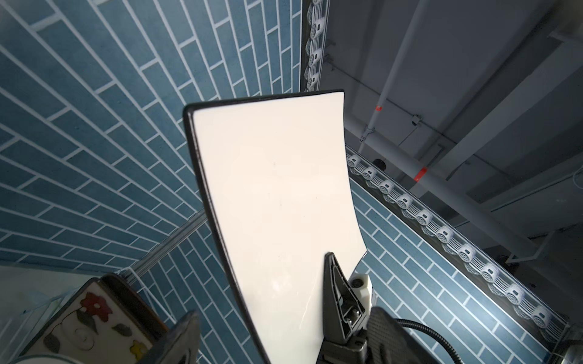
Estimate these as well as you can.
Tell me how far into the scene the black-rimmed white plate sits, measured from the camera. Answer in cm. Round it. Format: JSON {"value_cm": 15}
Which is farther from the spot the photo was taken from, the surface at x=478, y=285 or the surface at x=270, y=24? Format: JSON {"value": "surface at x=478, y=285"}
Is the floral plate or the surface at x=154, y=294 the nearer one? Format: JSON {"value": "floral plate"}
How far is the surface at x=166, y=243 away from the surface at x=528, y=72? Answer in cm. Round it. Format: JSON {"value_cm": 288}
